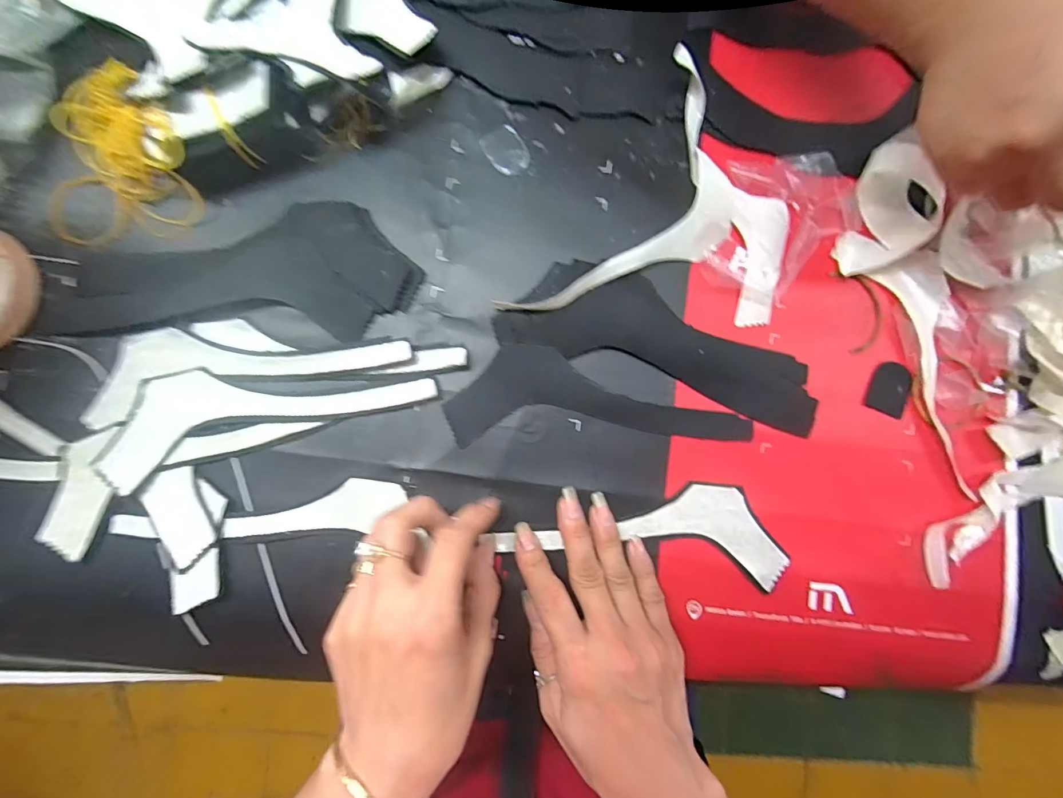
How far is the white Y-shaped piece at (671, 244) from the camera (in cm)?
27.8
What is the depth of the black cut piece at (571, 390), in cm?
27.7
